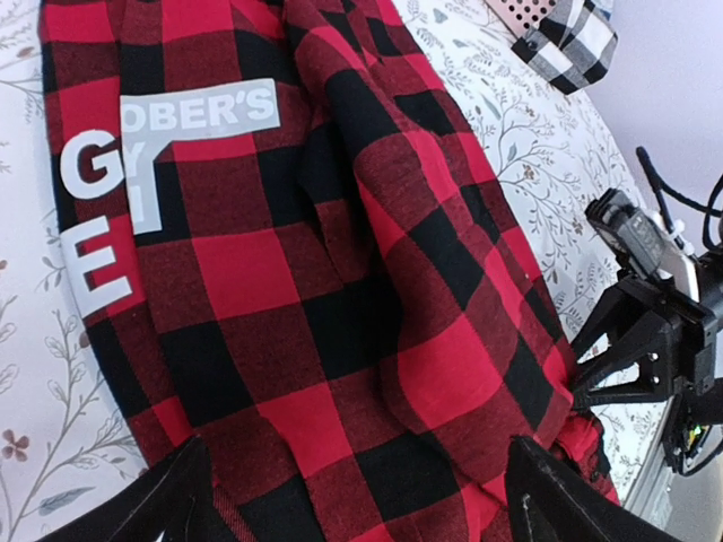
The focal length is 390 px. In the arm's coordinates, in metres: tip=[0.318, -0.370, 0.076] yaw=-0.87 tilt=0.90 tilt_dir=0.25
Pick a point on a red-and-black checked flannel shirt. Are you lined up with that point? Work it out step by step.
Red-and-black checked flannel shirt: at (332, 311)
Spot straight below the gripper: (291, 438)
Offset right in the image ≈ 0.019 m
Offset up in the image ≈ 0.055 m
Image right, in the arm's axes = (cos(yaw), sin(yaw)) = (cos(-0.87), sin(-0.87)) = (0.645, -0.764)
Image up, in the arm's axes = (-sin(yaw), cos(yaw)) = (0.764, 0.645)
Move = offset right × image right + offset up × image up = 0.019 × (0.645, -0.764) + 0.055 × (0.764, 0.645) = (0.054, 0.021) m
New position = tip + move = (0.318, -0.370) + (0.054, 0.021) = (0.372, -0.349) m
Distance to move = √(0.054² + 0.021²) = 0.058 m
Lined up (within 0.02 m)? 0.058 ≥ 0.02, so no
